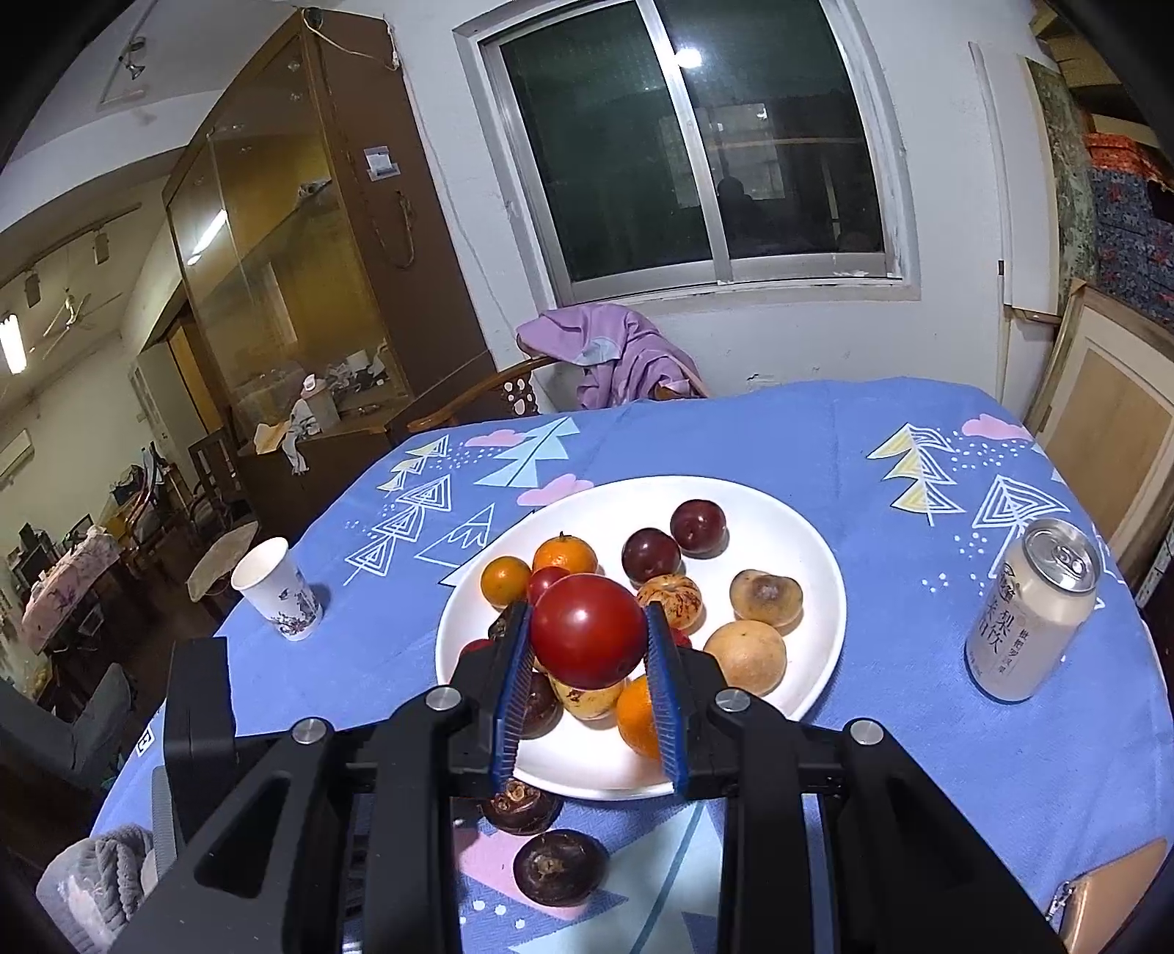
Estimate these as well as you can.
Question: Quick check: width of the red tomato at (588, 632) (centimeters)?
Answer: 2.9 cm

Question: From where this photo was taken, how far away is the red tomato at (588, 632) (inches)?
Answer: 4.0 in

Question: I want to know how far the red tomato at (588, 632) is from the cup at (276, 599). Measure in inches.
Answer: 14.7 in

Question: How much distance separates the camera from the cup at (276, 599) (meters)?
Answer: 0.333 m

